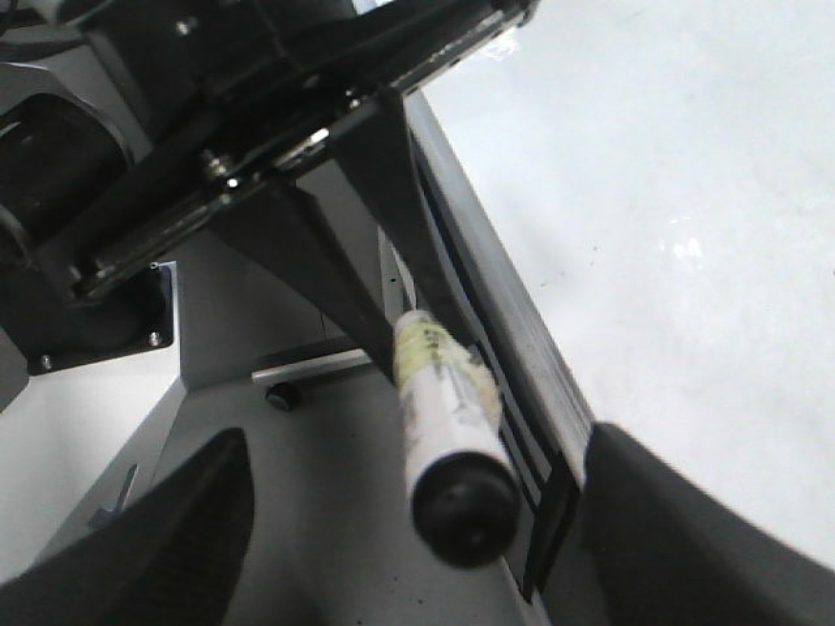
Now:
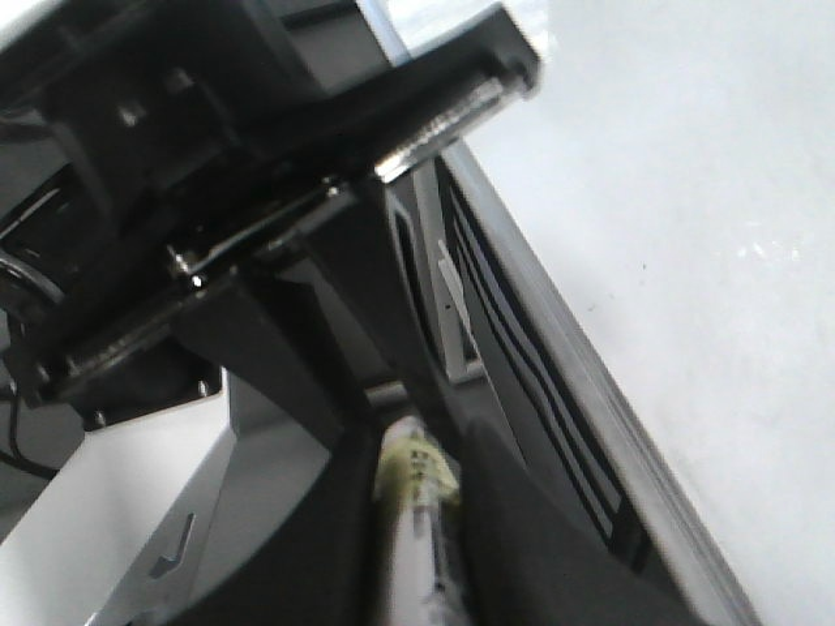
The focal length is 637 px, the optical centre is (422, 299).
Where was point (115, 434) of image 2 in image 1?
[61, 380]
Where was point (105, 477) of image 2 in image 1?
[49, 422]
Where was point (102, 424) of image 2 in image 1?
[48, 369]
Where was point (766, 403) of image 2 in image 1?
[693, 378]
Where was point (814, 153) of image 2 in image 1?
[756, 156]
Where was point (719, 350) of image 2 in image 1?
[656, 329]
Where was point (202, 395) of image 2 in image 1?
[153, 347]
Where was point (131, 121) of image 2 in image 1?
moved
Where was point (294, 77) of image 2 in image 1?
moved
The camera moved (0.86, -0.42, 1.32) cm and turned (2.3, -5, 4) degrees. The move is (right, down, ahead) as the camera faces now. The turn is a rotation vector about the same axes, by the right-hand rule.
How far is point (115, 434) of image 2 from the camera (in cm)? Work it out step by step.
Match in image 1: (61, 380)
Lens distortion: small
With the camera's turn undone = (61, 380) rotated by (-2.3, 5, -4) degrees = (136, 424)
Shift in x = 136 - 115 = 21 px
Pixels from centre = 136 - 422 = -286 px
Depth = (focal length * move right - pixels from centre * move ahead) / shift = (637 * 0.86 - (-286) * 1.32) / 21 = (547.82 - (-377.52)) / 21 = 925.34 / 21 = 44.1 cm
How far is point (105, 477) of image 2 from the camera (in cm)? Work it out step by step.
Match in image 1: (49, 422)
Lens distortion: small
With the camera's turn undone = (49, 422) rotated by (-2.3, 5, -4) degrees = (127, 466)
Shift in x = 127 - 105 = 22 px
Pixels from centre = 127 - 422 = -295 px
Depth = (focal length * move right - pixels from centre * move ahead) / shift = (637 * 0.86 - (-295) * 1.32) / 22 = (547.82 - (-389.4)) / 22 = 937.22 / 22 = 42.6 cm
